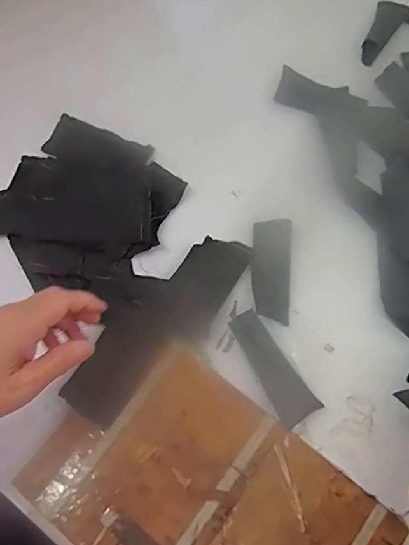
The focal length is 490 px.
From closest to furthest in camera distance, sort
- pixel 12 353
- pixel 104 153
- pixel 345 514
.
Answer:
pixel 12 353, pixel 345 514, pixel 104 153

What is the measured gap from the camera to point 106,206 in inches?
19.24

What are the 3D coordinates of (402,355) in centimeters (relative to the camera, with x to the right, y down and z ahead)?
(18.4, 7.7, 47.1)

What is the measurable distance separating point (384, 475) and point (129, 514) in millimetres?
216

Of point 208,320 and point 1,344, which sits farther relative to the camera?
point 208,320

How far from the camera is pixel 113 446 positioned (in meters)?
0.416

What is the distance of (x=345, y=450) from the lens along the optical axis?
1.445 feet

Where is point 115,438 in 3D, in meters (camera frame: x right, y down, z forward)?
(-0.077, 0.142, 0.418)

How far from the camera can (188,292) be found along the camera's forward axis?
0.475 m

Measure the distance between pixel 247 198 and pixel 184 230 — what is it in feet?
0.270

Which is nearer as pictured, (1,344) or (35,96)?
(1,344)

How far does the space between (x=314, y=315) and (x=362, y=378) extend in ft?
0.234

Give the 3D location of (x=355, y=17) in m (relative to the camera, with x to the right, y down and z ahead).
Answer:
(0.193, -0.327, 0.629)

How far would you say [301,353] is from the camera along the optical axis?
0.466m

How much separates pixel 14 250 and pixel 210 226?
0.204 m

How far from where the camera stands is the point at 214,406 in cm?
43.5

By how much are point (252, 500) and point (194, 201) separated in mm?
290

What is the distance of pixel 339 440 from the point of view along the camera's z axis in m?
0.444

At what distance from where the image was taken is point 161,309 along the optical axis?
1.534ft

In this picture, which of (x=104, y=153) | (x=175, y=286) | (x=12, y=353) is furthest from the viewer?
(x=104, y=153)

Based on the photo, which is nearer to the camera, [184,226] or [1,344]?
[1,344]

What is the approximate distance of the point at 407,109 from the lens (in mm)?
580

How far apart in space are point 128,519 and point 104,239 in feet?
0.824
